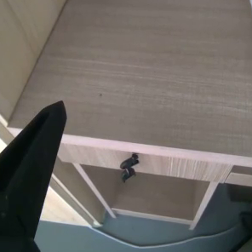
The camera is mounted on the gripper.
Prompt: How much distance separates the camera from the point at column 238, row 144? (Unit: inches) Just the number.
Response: 13.3

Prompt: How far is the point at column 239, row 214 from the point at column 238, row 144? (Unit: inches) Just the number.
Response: 28.9

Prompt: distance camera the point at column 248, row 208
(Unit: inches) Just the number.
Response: 38.0

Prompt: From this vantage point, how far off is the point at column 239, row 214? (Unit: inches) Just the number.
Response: 37.8

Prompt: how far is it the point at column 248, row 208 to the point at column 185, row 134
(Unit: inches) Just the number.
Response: 30.2

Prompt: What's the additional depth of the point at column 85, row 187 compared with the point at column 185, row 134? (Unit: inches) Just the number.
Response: 15.4

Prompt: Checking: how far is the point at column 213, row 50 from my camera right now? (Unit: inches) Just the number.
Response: 16.6

